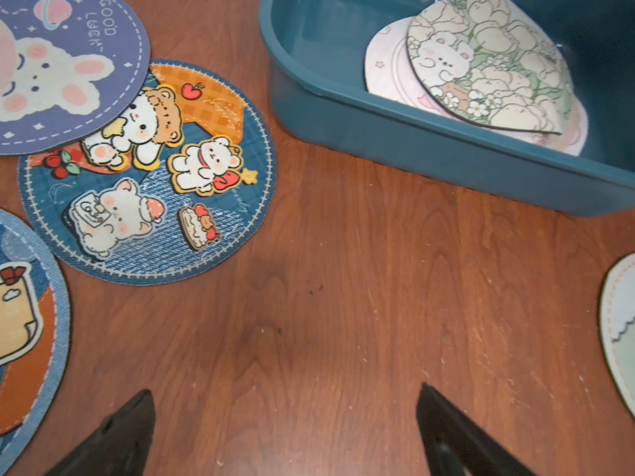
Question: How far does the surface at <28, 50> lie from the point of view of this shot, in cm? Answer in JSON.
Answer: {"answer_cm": 18.9}

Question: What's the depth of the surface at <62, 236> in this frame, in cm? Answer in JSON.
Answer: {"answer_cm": 15.9}

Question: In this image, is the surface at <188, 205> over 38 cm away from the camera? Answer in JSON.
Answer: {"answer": false}

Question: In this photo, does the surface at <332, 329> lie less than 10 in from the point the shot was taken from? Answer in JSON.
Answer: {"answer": true}

